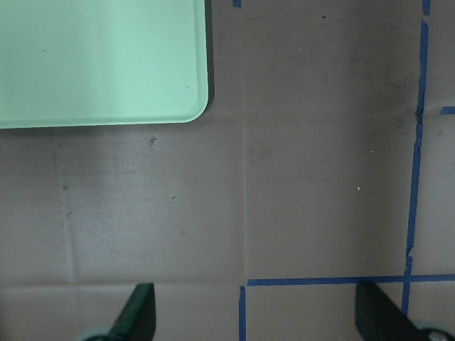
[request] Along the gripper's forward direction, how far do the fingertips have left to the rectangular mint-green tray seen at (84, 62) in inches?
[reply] 10.8 inches
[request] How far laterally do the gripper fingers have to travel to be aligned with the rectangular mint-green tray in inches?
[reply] 7.8 inches left
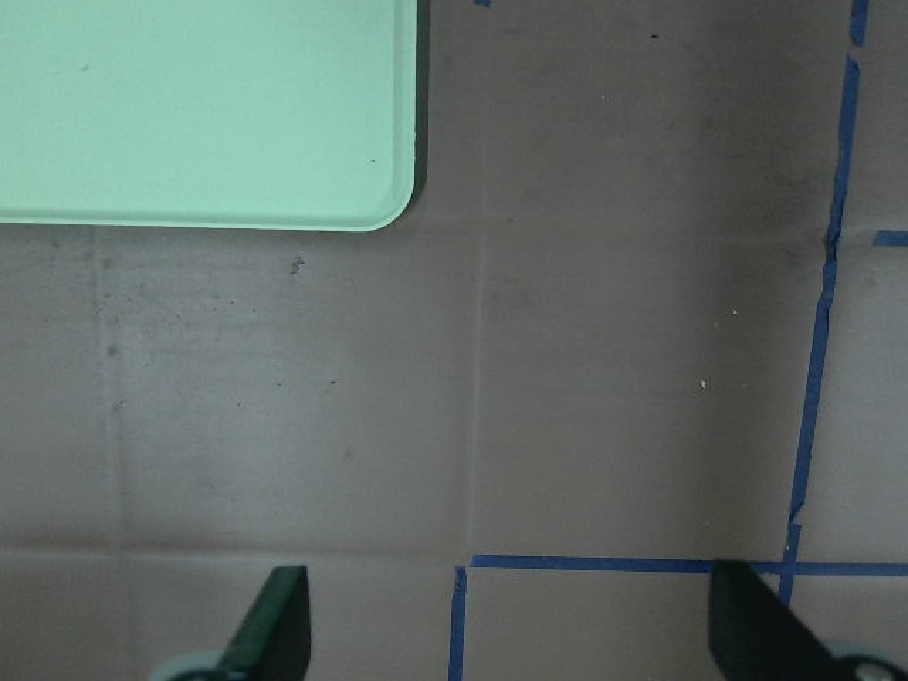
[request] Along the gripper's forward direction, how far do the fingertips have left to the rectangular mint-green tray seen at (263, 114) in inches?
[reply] 10.6 inches
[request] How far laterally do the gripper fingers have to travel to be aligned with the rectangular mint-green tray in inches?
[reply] 5.3 inches left
